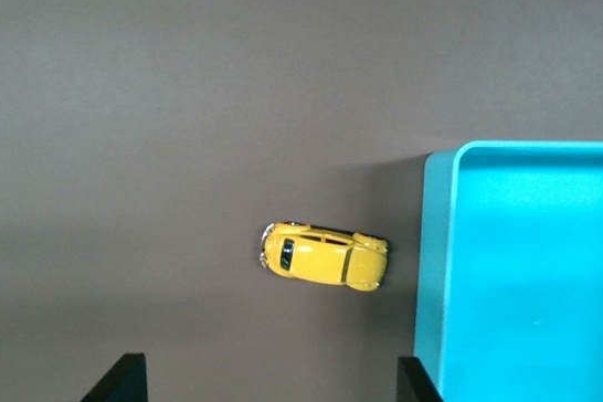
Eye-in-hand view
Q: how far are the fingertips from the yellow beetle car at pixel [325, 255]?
approximately 19.0 centimeters

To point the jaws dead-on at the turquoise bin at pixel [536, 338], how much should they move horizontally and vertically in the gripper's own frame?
right by 22.9 centimeters and down by 8.6 centimeters

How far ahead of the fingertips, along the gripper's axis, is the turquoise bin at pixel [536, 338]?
approximately 22.0 centimeters

